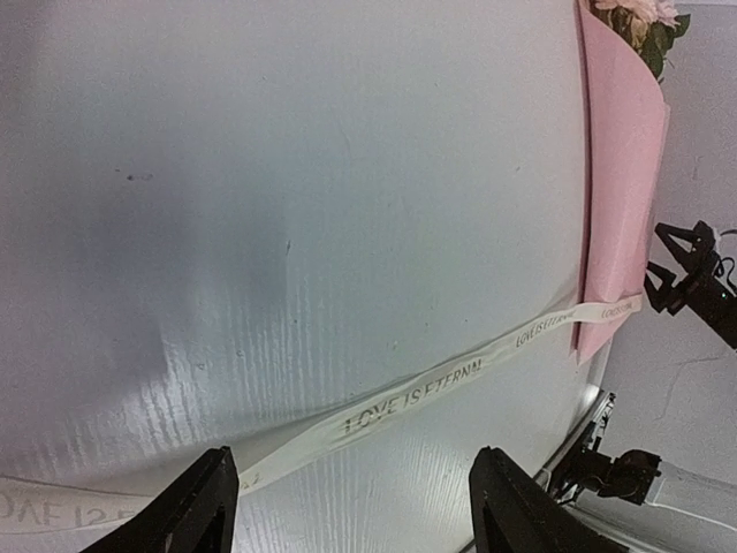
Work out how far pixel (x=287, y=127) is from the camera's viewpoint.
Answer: 12.5 cm
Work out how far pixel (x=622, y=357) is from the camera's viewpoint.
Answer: 61.4 cm
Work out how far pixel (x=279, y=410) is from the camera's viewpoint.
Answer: 14.5 cm
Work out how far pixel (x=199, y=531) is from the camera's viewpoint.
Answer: 6.9 cm
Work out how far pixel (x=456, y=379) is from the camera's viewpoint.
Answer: 22.8 cm
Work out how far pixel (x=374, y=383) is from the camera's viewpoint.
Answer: 17.8 cm
